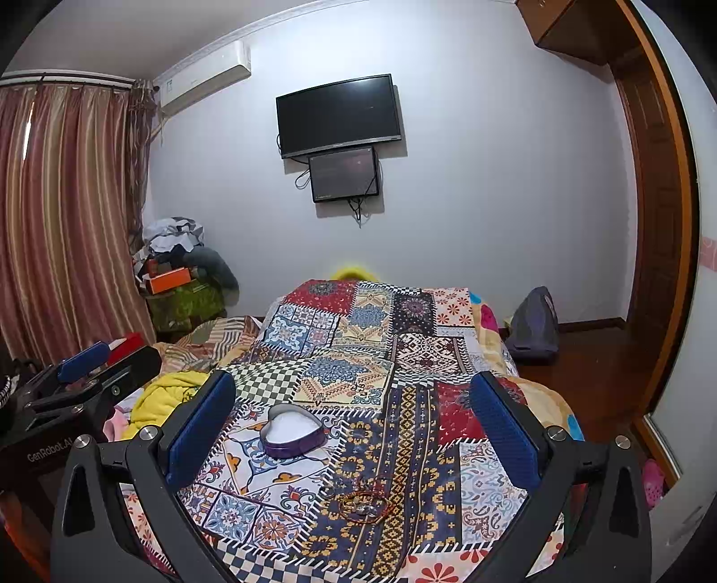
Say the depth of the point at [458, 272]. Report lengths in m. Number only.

1.601

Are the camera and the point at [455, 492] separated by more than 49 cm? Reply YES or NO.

NO

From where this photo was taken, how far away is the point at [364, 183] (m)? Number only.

1.474

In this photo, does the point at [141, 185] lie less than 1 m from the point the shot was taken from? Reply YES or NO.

NO

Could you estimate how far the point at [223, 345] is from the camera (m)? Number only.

1.141

